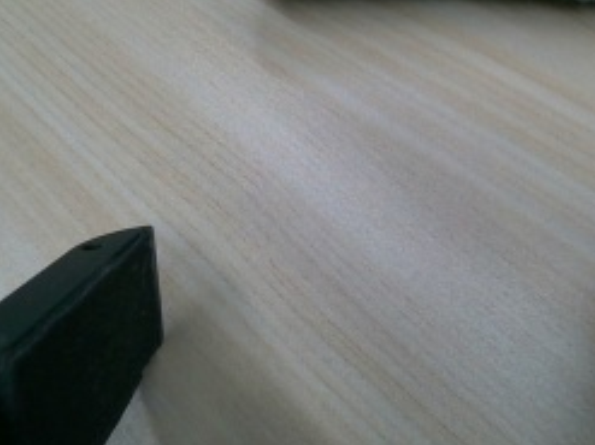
The distance from the camera to pixel column 150, row 22 is 14.0 cm.
The estimated depth of pixel column 321, row 200 from the camera is 11.3 cm.
The depth of pixel column 398, row 328 is 10.0 cm.
